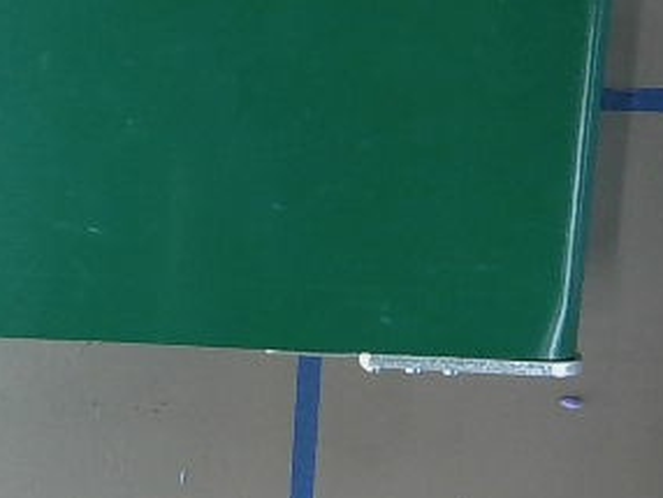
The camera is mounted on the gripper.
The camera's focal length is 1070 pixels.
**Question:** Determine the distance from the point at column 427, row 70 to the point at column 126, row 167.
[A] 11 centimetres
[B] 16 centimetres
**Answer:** A

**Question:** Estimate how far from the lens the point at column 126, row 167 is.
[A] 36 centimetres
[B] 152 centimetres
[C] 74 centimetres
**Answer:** A

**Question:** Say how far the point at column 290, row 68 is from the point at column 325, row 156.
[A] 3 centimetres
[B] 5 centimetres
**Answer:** A

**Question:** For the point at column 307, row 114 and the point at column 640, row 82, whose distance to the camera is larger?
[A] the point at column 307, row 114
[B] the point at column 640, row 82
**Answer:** B

